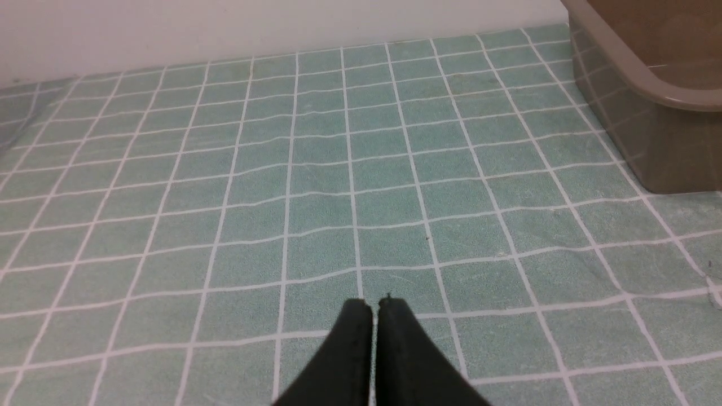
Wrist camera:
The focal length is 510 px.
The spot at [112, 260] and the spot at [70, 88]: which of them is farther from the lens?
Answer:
The spot at [70, 88].
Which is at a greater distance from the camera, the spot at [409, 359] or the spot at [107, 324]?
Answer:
The spot at [107, 324].
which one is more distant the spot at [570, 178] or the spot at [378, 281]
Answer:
The spot at [570, 178].
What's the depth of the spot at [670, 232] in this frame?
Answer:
313 millimetres.
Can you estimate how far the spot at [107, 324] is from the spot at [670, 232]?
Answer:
339 millimetres.
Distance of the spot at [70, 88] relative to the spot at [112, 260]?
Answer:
289 millimetres.
